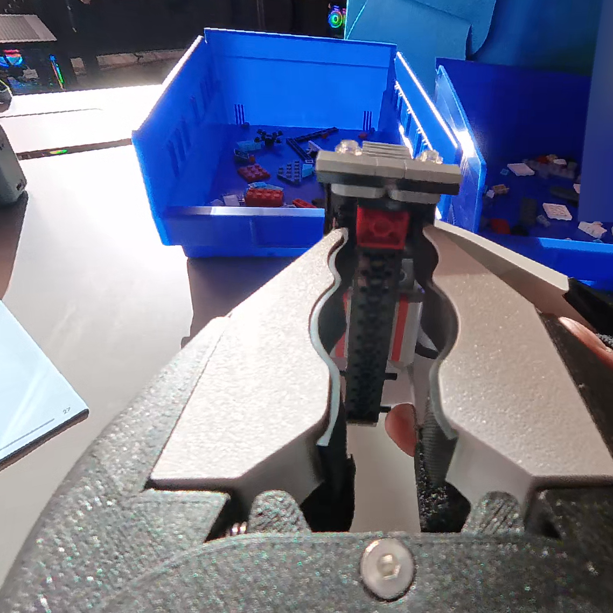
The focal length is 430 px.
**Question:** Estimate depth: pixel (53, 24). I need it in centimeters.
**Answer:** approximately 220.1 cm

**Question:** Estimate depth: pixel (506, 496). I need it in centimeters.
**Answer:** approximately 5.9 cm

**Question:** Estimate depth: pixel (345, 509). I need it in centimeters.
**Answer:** approximately 21.7 cm

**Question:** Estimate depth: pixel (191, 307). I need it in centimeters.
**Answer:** approximately 31.8 cm

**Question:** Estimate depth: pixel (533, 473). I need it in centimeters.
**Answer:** approximately 6.1 cm

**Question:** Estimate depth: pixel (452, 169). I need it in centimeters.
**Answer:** approximately 11.3 cm

